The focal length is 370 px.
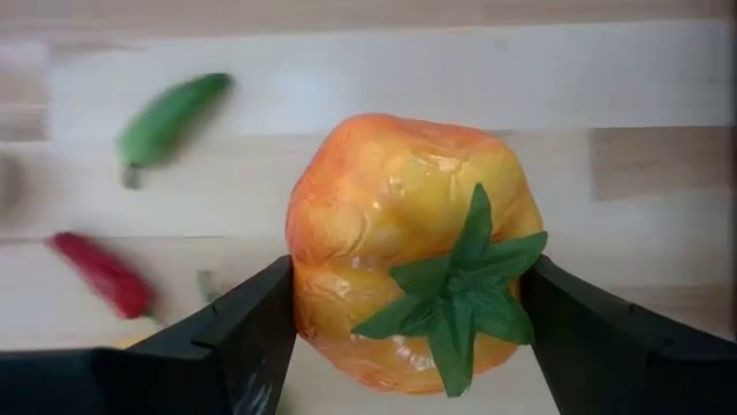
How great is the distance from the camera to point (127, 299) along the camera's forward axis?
0.516 ft

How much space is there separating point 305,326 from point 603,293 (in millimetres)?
69

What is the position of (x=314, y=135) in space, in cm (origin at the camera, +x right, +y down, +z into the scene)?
(-2.5, -3.2, 16.2)

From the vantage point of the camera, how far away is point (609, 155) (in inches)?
6.09

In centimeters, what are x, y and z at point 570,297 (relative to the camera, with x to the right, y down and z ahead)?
(4.2, 1.9, 7.8)

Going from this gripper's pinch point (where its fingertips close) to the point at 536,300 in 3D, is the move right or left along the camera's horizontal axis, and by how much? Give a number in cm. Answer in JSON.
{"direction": "right", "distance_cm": 3.0}

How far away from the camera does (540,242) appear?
9.0 centimetres

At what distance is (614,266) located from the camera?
15.7cm

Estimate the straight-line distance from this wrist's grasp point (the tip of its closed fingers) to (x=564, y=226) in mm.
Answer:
86

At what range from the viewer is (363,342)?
91mm

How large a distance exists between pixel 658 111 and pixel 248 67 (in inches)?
6.83

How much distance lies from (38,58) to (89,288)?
10.7 cm

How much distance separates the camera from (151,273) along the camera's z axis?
0.552ft

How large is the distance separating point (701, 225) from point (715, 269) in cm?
1.9

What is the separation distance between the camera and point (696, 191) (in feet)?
0.503

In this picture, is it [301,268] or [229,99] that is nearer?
[301,268]

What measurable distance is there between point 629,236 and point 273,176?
6.05 inches

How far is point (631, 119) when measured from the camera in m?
0.153

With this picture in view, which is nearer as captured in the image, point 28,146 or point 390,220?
point 390,220

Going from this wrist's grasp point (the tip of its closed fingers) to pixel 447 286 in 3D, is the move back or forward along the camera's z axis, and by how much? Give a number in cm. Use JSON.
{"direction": "back", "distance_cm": 2.2}

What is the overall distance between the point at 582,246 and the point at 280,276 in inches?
5.09

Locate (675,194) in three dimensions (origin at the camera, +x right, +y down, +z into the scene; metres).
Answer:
(0.126, -0.006, 0.154)

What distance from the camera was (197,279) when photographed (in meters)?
0.168

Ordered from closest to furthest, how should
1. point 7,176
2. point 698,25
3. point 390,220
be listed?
point 390,220
point 698,25
point 7,176

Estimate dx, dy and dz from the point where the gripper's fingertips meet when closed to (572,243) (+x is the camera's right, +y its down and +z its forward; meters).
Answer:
(0.074, -0.004, 0.048)

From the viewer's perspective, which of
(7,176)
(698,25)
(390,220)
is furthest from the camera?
(7,176)
